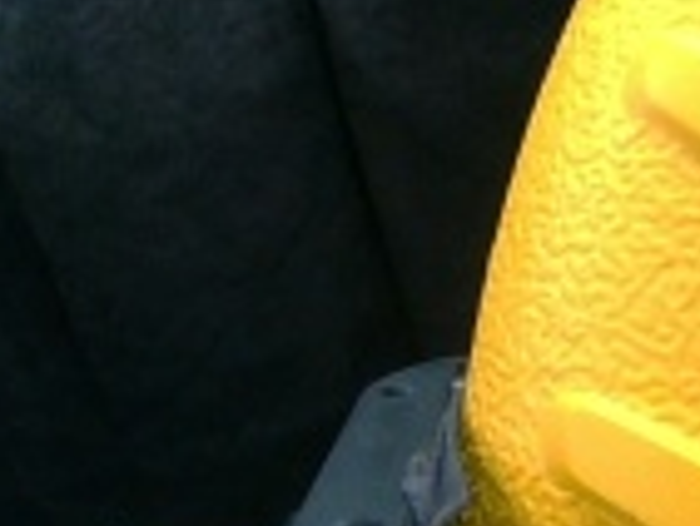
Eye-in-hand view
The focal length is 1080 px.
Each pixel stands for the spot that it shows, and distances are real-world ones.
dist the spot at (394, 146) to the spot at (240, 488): 48 cm
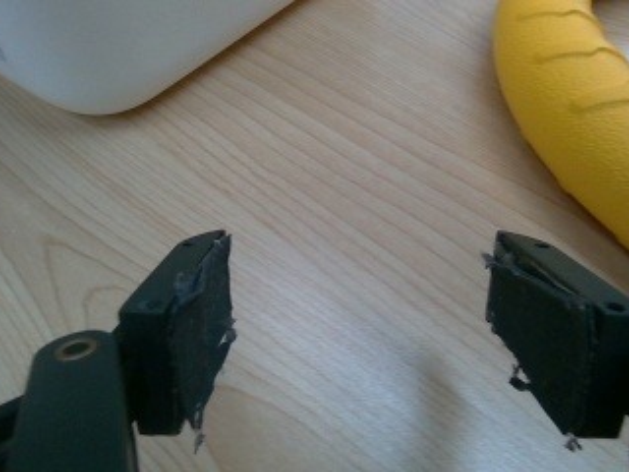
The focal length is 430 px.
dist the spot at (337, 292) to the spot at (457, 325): 4 cm
